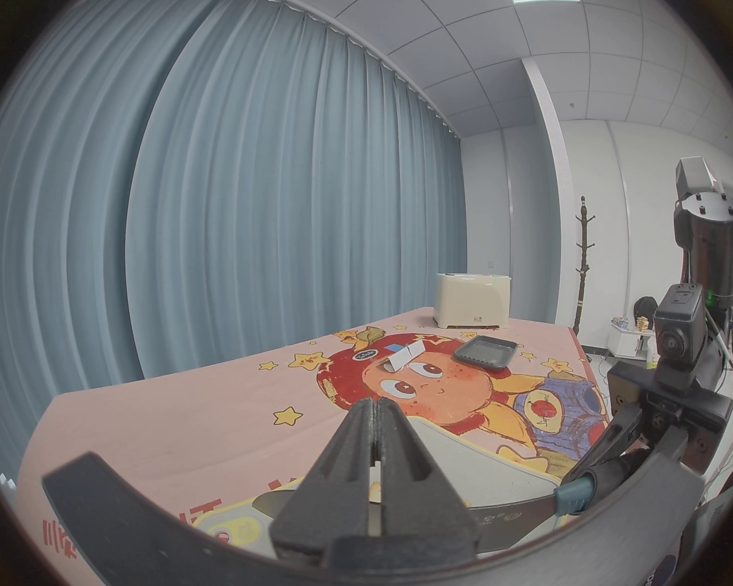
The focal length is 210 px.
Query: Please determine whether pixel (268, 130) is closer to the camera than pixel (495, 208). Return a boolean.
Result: true
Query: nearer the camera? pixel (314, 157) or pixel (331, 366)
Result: I'd say pixel (331, 366).
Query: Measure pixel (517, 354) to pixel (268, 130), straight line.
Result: Approximately 52.6 inches.
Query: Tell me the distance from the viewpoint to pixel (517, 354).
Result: Around 15.1 inches.
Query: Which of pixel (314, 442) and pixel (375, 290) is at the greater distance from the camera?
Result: The more distant is pixel (375, 290).
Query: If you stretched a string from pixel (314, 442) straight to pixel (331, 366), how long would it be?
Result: My estimate is 7.4 inches.
